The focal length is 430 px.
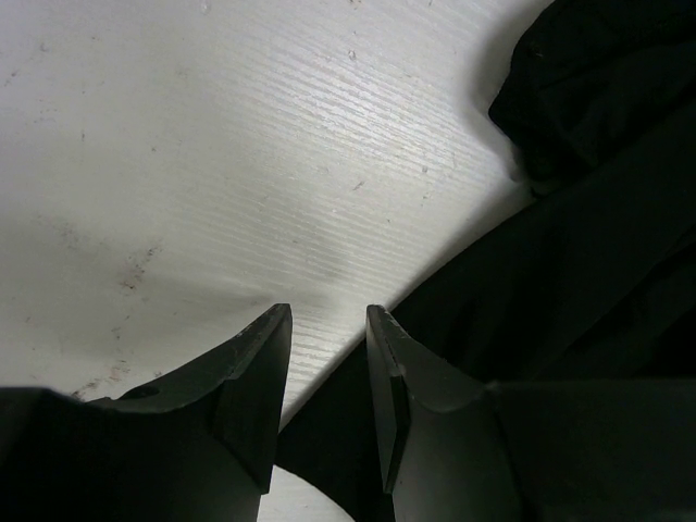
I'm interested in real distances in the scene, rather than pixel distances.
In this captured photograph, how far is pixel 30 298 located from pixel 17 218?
0.026 meters

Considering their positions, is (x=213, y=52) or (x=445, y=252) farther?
(x=445, y=252)

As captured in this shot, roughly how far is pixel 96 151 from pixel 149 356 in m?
0.071

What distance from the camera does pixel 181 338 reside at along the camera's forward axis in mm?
153

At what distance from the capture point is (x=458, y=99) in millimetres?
166

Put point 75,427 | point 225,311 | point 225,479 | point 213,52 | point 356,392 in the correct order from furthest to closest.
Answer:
point 356,392
point 225,311
point 213,52
point 225,479
point 75,427

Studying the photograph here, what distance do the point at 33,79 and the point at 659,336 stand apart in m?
0.291

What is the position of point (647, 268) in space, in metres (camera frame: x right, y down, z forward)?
(0.144, 0.000, 0.197)

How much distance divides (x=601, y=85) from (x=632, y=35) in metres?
0.025

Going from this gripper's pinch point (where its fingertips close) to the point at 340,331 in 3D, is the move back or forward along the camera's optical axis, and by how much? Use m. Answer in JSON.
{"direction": "forward", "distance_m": 0.025}

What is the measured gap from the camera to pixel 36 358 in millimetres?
138

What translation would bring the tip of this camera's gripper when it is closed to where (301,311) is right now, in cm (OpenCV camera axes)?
(-1.0, 0.1, 1.7)

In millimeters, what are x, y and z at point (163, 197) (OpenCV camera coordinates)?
(-58, -23, 139)

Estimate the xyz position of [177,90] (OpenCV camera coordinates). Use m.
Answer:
(-0.051, -0.055, 0.132)

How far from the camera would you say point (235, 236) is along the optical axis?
150 millimetres

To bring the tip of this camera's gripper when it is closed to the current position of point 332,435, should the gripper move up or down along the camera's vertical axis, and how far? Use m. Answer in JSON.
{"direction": "down", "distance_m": 0.055}

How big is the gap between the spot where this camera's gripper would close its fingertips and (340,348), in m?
0.033

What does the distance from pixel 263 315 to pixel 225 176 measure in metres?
0.050

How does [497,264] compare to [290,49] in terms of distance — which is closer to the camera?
[290,49]

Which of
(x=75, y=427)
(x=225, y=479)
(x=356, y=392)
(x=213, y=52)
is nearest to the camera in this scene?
(x=75, y=427)

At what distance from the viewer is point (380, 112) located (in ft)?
0.513

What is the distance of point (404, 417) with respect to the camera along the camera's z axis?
6.6 cm

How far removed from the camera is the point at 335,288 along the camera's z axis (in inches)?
6.65

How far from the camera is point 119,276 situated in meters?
0.140

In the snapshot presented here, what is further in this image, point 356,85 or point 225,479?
point 356,85

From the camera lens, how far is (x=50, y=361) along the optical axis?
0.458ft

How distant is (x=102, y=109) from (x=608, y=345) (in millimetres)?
235
